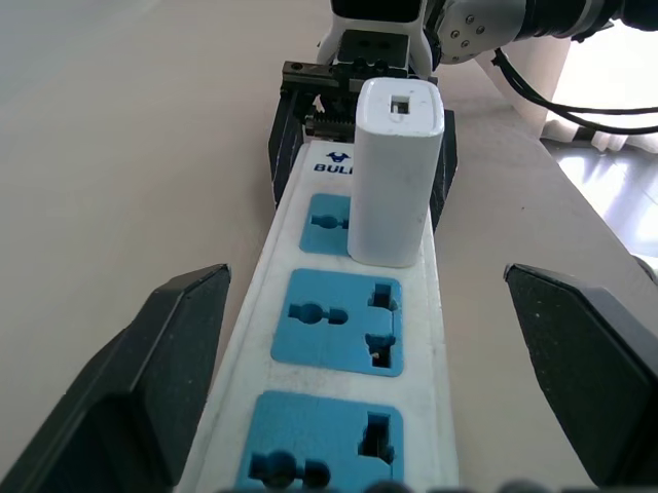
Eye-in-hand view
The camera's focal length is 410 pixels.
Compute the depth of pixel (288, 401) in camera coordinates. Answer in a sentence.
Along the camera's viewing axis, pixel (288, 401) is 9.7 centimeters out.
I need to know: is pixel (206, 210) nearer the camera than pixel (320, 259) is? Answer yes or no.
No.
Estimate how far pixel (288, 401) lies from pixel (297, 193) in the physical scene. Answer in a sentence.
The Euclidean distance from pixel (297, 193) to pixel (288, 401) measures 8.6 centimeters.
